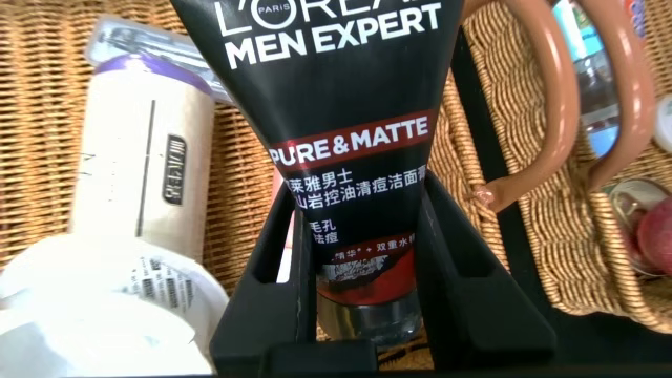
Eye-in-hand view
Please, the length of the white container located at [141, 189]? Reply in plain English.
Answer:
It measures roughly 9.0 cm.
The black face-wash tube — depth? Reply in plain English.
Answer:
The black face-wash tube sits about 7.4 cm away.
